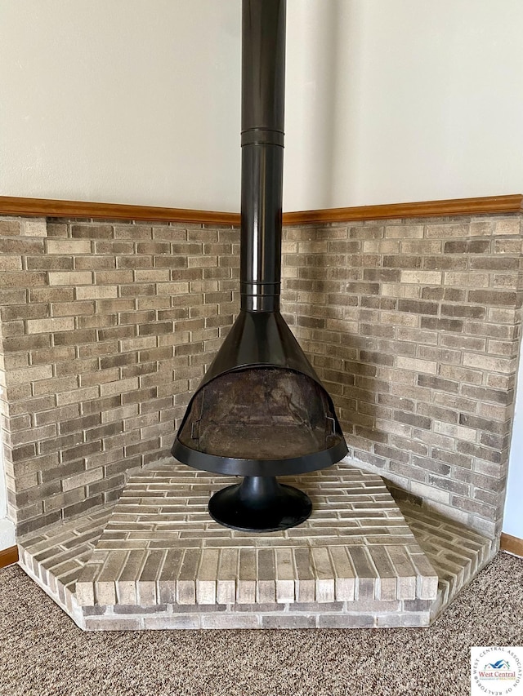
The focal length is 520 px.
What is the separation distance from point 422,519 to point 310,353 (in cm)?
95

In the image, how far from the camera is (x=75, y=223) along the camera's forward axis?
206 centimetres

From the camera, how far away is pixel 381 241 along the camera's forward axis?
232 cm

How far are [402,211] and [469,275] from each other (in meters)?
0.39

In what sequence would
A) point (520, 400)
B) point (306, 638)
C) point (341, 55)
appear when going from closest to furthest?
point (306, 638), point (520, 400), point (341, 55)

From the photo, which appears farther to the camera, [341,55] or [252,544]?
[341,55]

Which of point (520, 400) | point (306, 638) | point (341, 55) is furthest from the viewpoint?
point (341, 55)

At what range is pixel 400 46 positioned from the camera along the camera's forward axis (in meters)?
2.18

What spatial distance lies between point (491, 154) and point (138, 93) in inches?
57.0

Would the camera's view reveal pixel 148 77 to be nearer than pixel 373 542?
No

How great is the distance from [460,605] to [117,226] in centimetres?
195

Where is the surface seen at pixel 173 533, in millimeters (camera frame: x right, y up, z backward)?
(-318, -671, -1895)

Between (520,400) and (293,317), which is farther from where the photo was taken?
(293,317)

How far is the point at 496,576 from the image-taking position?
1.97m

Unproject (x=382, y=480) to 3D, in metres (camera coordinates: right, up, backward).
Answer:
(0.53, -0.59, -2.31)

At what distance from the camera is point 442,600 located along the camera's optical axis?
5.85 ft

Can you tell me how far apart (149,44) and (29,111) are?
2.17ft

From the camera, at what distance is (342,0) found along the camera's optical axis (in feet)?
7.70

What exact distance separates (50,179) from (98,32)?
63 centimetres

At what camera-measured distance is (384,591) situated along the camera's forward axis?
1.67 metres

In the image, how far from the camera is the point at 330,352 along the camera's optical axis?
2.59 meters

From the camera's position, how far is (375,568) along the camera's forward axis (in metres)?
1.71

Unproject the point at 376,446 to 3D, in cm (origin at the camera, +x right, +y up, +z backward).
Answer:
(53, -46, -244)
